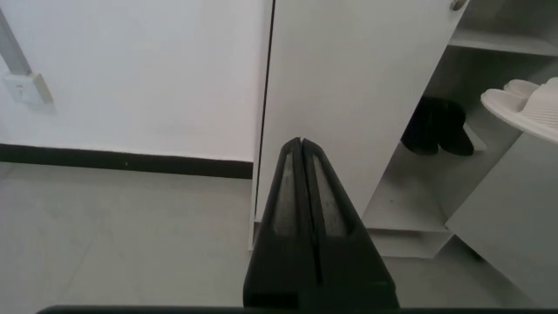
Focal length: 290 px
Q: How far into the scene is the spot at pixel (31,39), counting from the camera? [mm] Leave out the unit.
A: 633
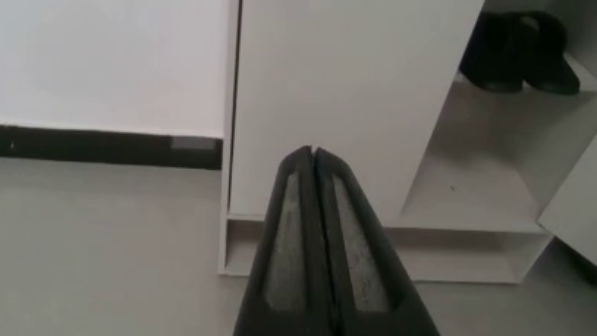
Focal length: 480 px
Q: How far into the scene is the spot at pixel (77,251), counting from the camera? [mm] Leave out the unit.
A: 743
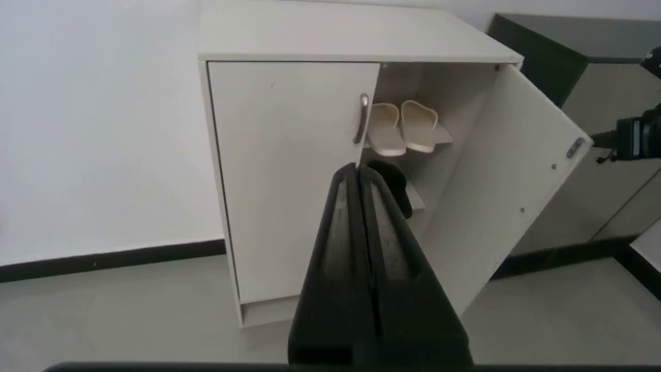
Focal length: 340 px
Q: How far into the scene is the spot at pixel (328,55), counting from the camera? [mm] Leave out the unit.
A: 449
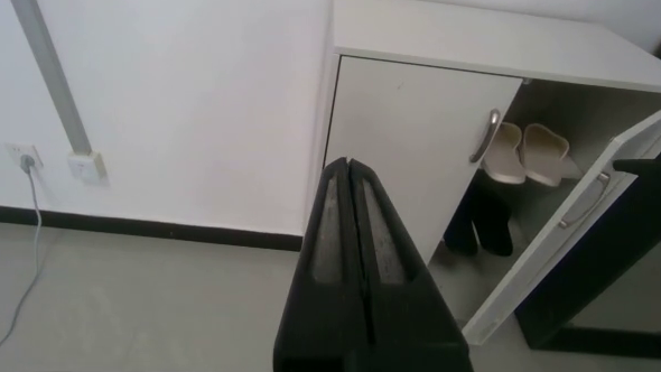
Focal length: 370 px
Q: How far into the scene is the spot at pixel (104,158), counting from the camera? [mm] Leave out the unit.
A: 907
